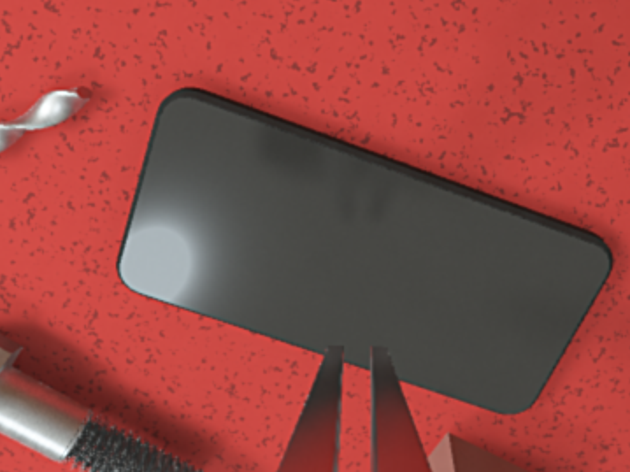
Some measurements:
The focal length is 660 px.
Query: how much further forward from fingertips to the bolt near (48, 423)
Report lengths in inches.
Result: Looks like 1.3 in.
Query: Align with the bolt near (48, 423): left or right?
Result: Left!
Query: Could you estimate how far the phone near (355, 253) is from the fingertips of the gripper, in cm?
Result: About 4.8 cm from the phone near (355, 253).
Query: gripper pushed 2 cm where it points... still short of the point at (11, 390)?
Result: Yes
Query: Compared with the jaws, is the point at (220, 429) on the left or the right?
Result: For the point at (220, 429), it's left.
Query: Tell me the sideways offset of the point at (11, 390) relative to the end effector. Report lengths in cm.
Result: It's 11.6 cm to the left.
